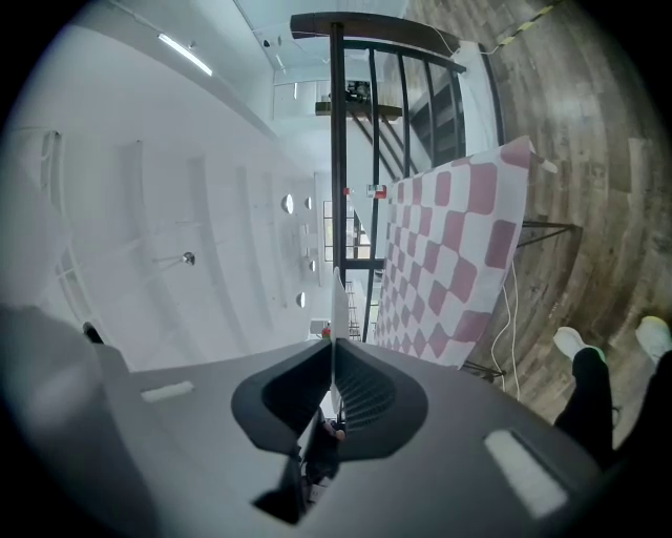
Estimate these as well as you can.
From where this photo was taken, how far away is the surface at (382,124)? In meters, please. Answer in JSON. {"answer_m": 1.823}
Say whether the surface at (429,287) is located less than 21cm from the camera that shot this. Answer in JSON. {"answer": false}
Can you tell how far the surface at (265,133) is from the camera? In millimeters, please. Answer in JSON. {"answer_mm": 2174}
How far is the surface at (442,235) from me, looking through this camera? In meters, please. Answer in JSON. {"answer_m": 0.364}
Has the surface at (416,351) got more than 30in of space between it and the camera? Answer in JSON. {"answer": false}
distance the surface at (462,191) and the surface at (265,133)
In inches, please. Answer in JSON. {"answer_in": 127.1}
